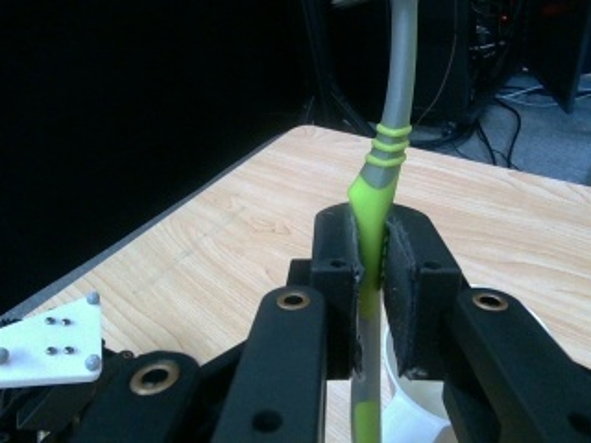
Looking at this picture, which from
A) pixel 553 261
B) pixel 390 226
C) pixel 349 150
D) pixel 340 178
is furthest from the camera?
pixel 349 150

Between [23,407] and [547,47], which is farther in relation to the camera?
[547,47]

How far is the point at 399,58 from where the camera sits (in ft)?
0.280

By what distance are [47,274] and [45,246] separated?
6.5 cm

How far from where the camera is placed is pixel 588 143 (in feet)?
4.320

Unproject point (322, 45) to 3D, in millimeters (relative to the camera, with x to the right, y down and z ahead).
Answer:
(93, -602, 1362)

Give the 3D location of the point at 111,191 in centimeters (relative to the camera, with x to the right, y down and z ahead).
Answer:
(-44.4, -7.4, 101.3)

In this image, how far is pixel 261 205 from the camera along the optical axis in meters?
0.468

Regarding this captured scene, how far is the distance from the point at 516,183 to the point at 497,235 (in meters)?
0.082

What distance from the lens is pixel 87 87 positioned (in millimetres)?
923

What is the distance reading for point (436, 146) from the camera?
1511 mm

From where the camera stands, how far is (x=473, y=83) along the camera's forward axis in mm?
1456

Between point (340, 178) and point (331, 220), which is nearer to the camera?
point (331, 220)

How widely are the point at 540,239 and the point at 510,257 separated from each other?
0.036 metres

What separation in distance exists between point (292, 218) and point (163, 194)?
30.48 inches

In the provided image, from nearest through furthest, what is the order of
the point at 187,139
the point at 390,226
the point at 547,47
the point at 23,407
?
the point at 390,226, the point at 23,407, the point at 187,139, the point at 547,47

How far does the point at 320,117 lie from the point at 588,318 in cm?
132.3

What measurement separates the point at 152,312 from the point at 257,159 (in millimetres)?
255

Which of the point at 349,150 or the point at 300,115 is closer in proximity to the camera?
the point at 349,150

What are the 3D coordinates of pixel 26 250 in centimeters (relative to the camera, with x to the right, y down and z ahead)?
(-57.0, 6.1, 90.0)

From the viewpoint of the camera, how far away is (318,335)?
63 millimetres

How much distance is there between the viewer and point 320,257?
81 millimetres

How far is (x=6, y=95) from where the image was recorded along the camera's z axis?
2.687 ft
